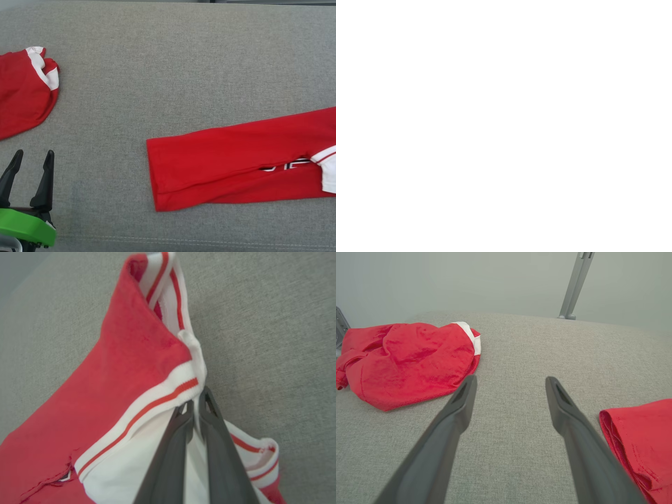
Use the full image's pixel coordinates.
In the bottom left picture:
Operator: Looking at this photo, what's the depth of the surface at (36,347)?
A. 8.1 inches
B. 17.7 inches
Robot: A
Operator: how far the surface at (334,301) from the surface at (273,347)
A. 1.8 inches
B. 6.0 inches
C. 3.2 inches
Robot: A
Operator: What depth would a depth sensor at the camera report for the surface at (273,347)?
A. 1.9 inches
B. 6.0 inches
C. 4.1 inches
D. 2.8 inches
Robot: C
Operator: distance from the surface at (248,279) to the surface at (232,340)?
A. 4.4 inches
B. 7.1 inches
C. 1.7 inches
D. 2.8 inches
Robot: C
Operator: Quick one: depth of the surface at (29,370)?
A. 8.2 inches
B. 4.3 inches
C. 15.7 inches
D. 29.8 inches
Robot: A
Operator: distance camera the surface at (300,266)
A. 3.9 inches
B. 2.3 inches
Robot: A
